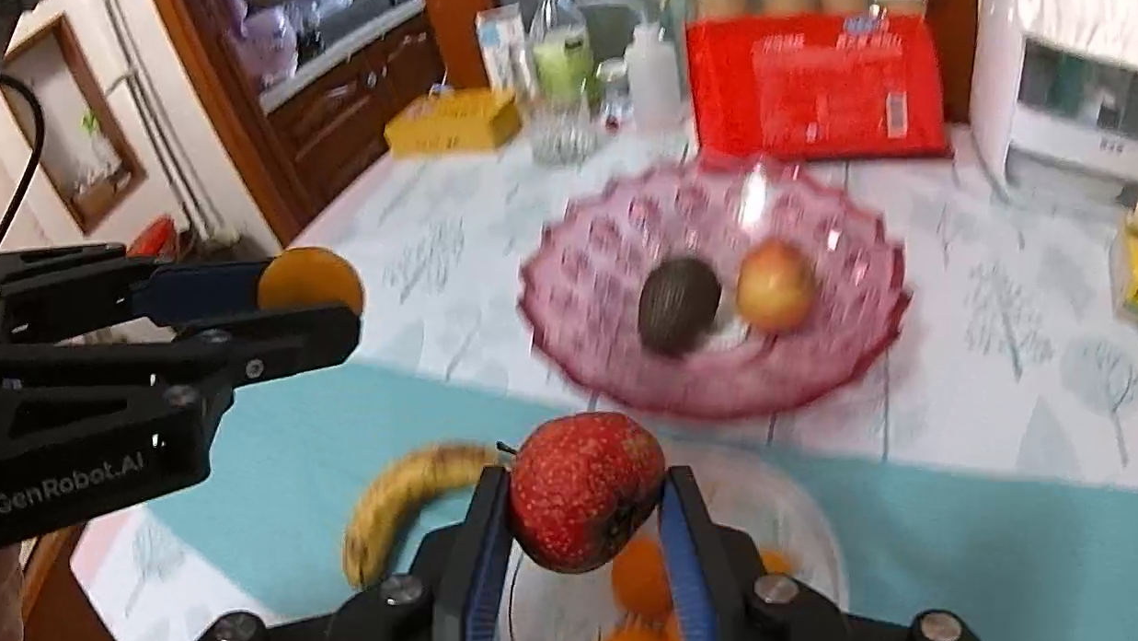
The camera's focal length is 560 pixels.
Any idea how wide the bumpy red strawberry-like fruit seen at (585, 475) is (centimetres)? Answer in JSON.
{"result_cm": 3.4}
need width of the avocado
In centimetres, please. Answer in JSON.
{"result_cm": 5.6}
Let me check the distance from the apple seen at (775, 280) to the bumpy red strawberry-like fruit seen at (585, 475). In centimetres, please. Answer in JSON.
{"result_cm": 30.3}
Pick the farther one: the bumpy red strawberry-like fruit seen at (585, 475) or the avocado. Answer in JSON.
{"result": "avocado"}
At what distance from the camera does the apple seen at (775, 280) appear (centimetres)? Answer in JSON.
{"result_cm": 36.9}
